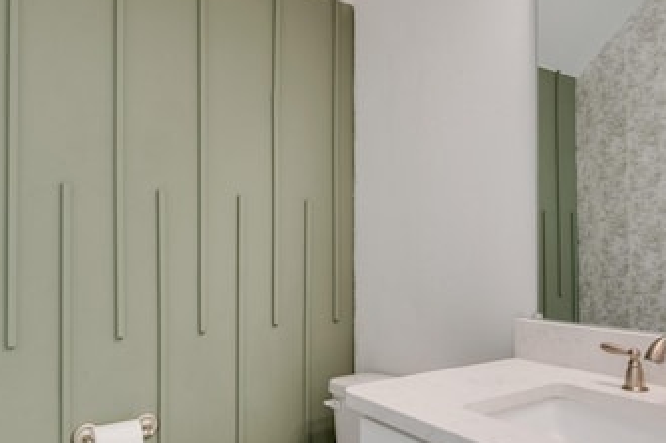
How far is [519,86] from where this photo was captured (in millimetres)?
1414

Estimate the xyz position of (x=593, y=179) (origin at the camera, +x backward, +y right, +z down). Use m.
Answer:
(-1.23, 0.62, -0.10)

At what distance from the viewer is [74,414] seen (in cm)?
151

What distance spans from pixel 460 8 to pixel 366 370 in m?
1.27

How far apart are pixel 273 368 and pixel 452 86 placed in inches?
43.7

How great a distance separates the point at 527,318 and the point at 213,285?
0.98m

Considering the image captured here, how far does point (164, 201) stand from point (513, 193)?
1035 mm

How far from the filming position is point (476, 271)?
1.52 metres

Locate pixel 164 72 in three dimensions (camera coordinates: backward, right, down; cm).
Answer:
(-171, -51, -45)

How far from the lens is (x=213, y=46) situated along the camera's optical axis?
70.9 inches

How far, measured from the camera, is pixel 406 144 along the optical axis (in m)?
1.80

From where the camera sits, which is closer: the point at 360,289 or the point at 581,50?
the point at 581,50

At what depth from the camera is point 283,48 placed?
1943 mm

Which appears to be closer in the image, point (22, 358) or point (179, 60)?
point (22, 358)

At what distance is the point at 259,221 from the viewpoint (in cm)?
185

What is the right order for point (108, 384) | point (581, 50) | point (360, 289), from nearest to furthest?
point (581, 50) < point (108, 384) < point (360, 289)

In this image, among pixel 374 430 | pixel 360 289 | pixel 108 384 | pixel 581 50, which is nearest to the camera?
pixel 374 430

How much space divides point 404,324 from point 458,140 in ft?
2.10

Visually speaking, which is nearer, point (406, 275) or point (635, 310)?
point (635, 310)

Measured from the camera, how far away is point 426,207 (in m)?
1.70

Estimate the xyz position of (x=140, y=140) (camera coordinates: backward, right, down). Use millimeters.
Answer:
(-1659, -571, -238)

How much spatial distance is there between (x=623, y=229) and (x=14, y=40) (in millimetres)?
1610

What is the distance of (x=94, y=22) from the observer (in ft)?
5.32
